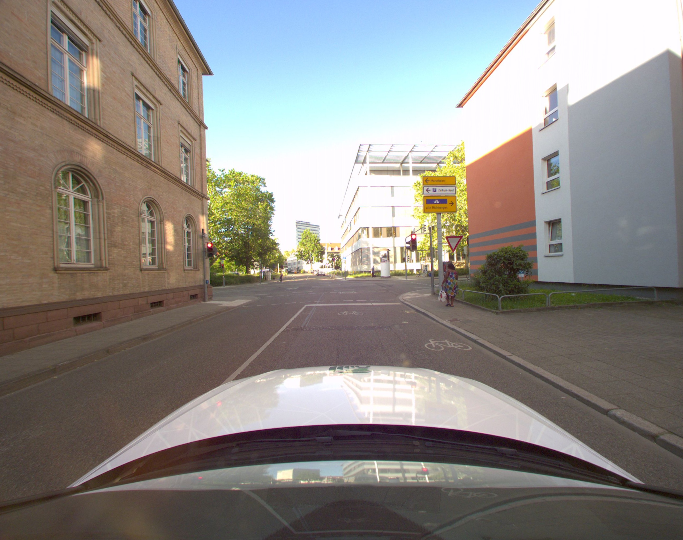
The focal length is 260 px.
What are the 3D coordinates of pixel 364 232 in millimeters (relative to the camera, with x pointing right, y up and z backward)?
(3687, 7289, -52166)

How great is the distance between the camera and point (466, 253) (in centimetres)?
1858

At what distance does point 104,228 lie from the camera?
7887 millimetres

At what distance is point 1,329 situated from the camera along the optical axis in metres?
5.17

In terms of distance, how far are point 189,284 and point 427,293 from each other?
12390 millimetres

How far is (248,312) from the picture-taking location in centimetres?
1041

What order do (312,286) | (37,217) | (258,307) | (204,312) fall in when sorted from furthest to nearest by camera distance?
(312,286) → (258,307) → (204,312) → (37,217)

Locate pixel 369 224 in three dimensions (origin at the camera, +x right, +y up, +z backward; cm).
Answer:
(432, 797, -4727)

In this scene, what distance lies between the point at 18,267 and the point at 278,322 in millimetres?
5814

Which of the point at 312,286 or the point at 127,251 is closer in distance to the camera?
the point at 127,251

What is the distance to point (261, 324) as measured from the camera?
25.0 feet

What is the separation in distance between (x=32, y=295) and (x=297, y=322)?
19.9 feet

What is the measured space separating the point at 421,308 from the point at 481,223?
933cm

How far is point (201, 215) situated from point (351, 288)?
11.0 m

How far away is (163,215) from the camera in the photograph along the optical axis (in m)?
10.9

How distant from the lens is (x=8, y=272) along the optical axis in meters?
5.39

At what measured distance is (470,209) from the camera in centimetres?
1691

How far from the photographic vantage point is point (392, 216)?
47.8 metres

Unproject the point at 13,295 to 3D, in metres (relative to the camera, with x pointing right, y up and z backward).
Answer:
(-7.14, -0.57, -5.48)

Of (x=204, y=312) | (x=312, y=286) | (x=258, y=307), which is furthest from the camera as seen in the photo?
(x=312, y=286)

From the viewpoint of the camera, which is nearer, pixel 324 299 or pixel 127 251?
pixel 127 251

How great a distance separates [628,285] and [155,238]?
17563mm

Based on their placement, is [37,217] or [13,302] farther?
[37,217]
